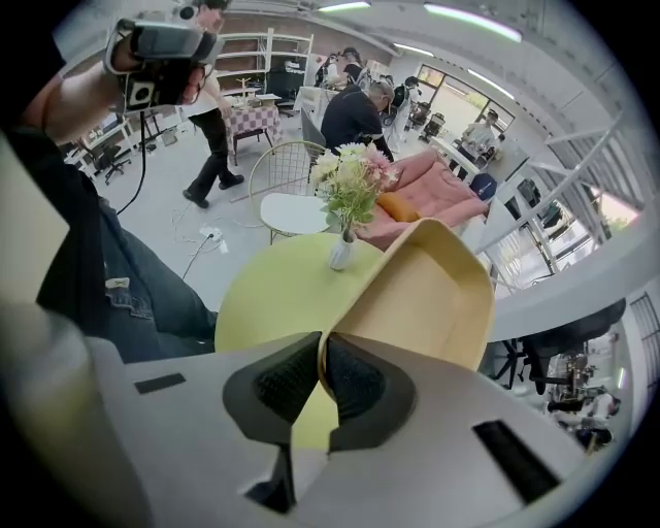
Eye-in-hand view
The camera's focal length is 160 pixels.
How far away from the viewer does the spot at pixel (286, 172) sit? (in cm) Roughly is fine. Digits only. 172
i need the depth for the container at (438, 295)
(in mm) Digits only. 144
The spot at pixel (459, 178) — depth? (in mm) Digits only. 822
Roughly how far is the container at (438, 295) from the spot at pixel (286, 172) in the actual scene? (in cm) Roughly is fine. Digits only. 201
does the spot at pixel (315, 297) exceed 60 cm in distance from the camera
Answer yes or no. no
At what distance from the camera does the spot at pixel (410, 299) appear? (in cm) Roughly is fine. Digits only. 14
